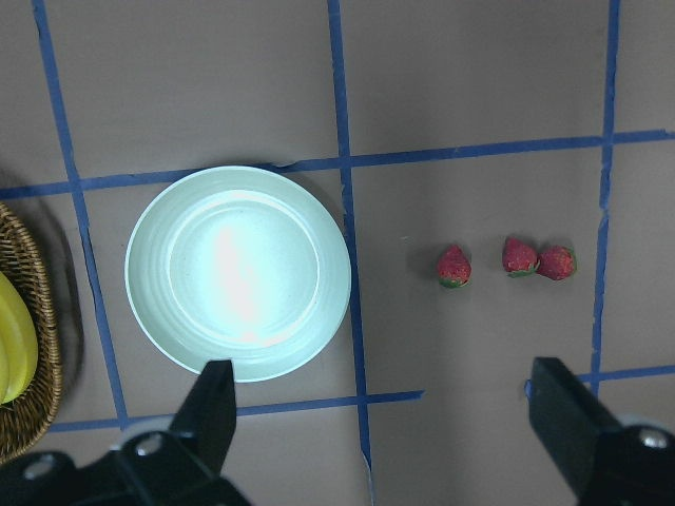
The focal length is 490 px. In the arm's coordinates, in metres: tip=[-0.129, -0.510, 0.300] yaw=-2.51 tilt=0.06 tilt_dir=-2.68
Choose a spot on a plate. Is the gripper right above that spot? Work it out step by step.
Plate: pixel (237, 271)
Spot straight below the gripper: (345, 223)
Gap right in the image ≈ -0.100 m
Gap up in the image ≈ -0.041 m
Image right, in the arm's axes = (cos(yaw), sin(yaw)) = (cos(-2.51), sin(-2.51)) = (-0.807, -0.590)
Image up, in the arm's axes = (-sin(yaw), cos(yaw)) = (0.590, -0.807)
Move = gap right * image right + gap up * image up = -0.100 * (-0.807, -0.590) + (-0.041) * (0.590, -0.807) = (0.057, 0.092) m
Goal = tip + move = (-0.129, -0.510) + (0.057, 0.092) = (-0.072, -0.418) m
Distance to move = sqrt(0.057^2 + 0.092^2) = 0.108 m
Lined up (within 0.02 m)? 0.108 >= 0.02, so no
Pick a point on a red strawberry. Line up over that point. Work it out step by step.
Red strawberry: pixel (454, 268)
Spot straight below the gripper: (345, 223)
Gap right in the image ≈ 0.095 m
Gap up in the image ≈ -0.039 m
Image right, in the arm's axes = (cos(yaw), sin(yaw)) = (cos(-2.51), sin(-2.51)) = (-0.807, -0.590)
Image up, in the arm's axes = (-sin(yaw), cos(yaw)) = (0.590, -0.807)
Move = gap right * image right + gap up * image up = 0.095 * (-0.807, -0.590) + (-0.039) * (0.590, -0.807) = (-0.100, -0.025) m
Goal = tip + move = (-0.129, -0.510) + (-0.100, -0.025) = (-0.229, -0.535) m
Distance to move = sqrt((-0.100)^2 + (-0.025)^2) = 0.103 m
Lined up to begin with (within 0.02 m)? 0.103 >= 0.02, so no
